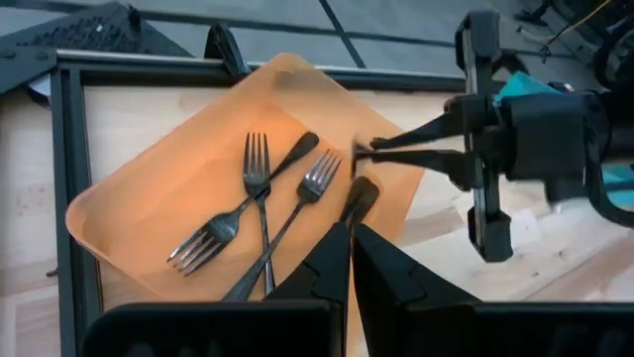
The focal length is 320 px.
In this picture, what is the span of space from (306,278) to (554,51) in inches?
188.02

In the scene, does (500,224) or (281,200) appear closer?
(500,224)

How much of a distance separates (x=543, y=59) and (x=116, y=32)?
4069mm

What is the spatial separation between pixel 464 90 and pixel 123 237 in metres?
0.57

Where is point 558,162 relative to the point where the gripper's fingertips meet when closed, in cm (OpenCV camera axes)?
(13.5, -3.1, 8.5)

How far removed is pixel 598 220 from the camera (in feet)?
1.73

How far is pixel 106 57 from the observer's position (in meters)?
0.30

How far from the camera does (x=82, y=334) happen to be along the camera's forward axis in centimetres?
19.6

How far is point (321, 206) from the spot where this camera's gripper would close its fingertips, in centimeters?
22.2

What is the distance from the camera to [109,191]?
208 millimetres

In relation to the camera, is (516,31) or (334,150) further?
(516,31)

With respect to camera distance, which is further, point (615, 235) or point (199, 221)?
point (615, 235)

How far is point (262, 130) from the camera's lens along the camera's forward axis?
34.9 centimetres

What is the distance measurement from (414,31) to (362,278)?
9.463ft

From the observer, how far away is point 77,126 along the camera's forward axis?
25.7 cm

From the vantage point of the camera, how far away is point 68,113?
0.26 metres

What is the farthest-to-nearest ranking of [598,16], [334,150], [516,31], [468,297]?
1. [598,16]
2. [516,31]
3. [334,150]
4. [468,297]

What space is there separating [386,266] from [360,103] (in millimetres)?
274

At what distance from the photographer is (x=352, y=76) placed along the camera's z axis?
448 mm

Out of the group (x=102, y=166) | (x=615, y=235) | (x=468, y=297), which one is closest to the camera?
(x=468, y=297)

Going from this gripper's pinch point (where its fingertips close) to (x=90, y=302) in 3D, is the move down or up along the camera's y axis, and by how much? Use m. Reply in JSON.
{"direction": "down", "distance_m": 0.059}

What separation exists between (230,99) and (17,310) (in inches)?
8.18

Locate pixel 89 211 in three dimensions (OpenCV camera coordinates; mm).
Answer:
(-143, 19, 197)

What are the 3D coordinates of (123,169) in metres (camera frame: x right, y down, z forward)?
(-0.129, -0.008, 0.209)

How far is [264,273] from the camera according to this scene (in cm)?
27.1

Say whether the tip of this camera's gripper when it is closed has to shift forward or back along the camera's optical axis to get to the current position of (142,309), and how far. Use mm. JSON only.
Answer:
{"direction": "back", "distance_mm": 75}

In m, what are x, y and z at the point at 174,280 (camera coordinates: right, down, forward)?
(-0.111, 0.075, 0.243)
